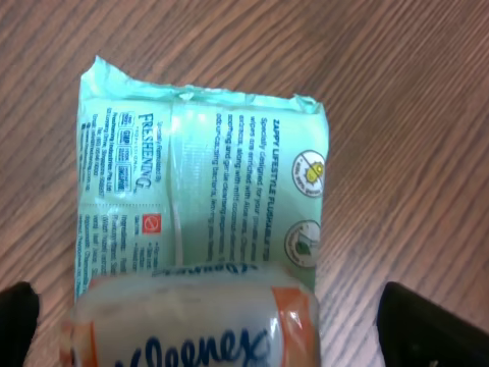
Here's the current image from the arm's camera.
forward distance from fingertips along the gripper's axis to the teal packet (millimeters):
11
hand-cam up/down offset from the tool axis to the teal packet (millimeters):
40 up
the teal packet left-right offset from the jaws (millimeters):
1 to the right
